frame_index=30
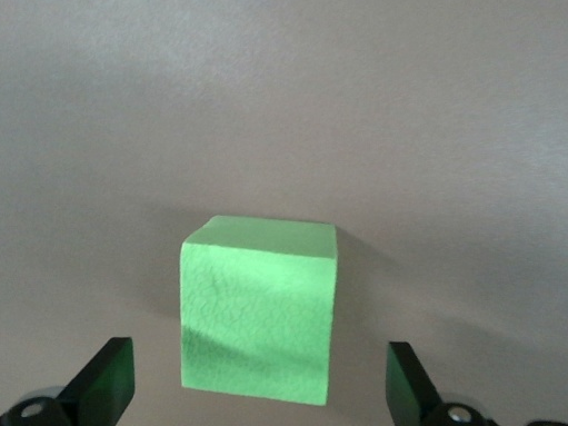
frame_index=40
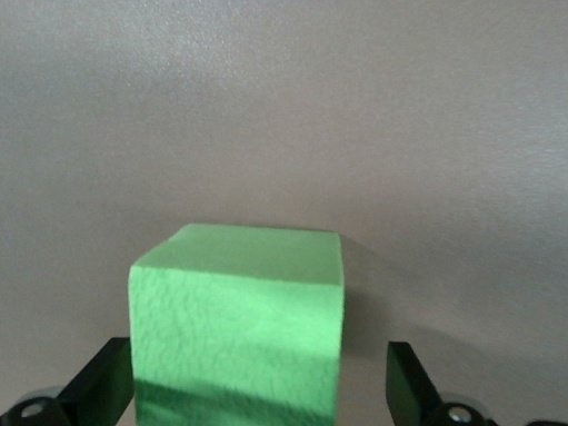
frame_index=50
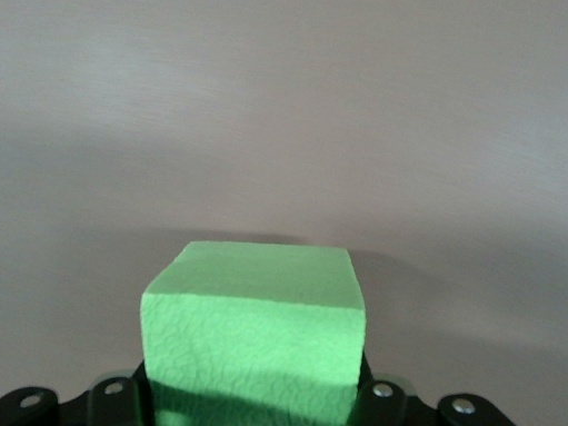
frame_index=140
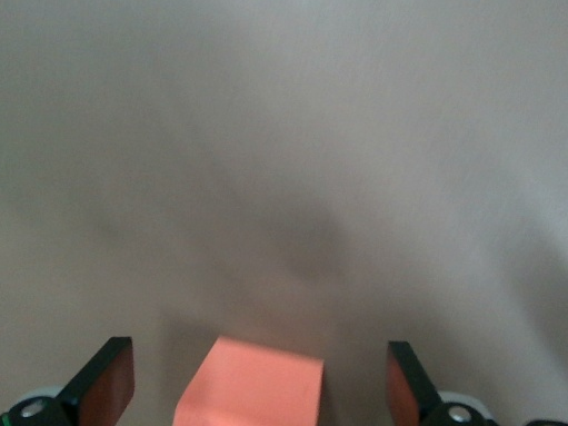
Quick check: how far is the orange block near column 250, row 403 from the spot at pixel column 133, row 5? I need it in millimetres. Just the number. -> 204
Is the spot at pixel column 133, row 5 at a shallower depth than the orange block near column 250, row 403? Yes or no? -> no
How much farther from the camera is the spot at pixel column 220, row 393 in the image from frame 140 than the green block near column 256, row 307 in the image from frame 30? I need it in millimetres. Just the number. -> 30
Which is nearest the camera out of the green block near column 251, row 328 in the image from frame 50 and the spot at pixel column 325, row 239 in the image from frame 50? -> green block near column 251, row 328 in the image from frame 50
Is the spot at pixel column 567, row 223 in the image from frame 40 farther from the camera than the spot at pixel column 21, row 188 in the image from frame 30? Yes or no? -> no
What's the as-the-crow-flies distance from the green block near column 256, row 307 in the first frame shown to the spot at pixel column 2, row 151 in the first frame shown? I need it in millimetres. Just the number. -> 170
